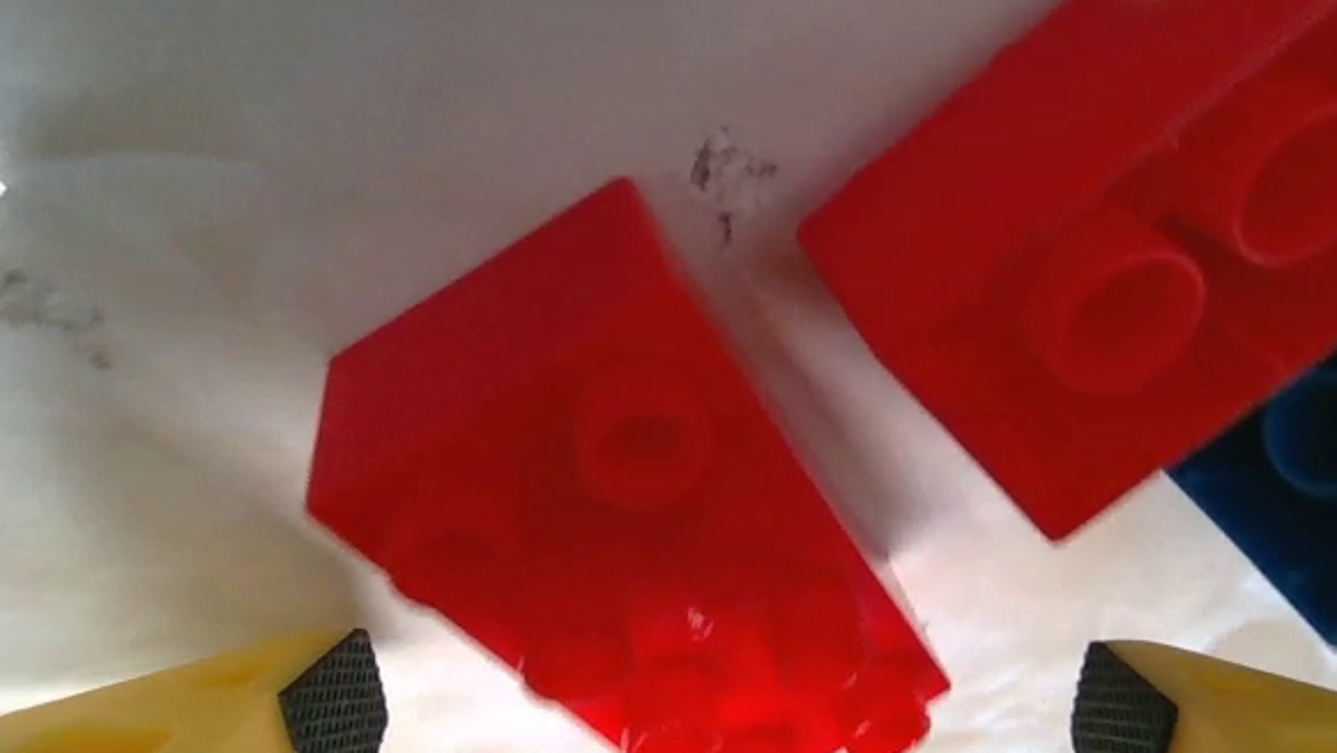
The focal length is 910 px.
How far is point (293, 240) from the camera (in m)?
0.072
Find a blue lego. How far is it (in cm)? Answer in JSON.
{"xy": [1335, 477], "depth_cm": 9.0}
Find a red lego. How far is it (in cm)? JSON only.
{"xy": [622, 526], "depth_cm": 7.2}
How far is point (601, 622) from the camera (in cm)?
7.7
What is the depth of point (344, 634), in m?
0.088
